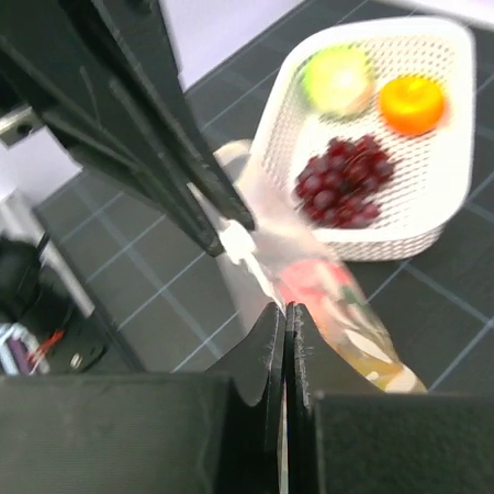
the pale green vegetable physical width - 3.8 inches
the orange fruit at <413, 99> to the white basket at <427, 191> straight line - 4.7 inches
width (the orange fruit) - 3.1 inches
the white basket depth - 20.5 inches
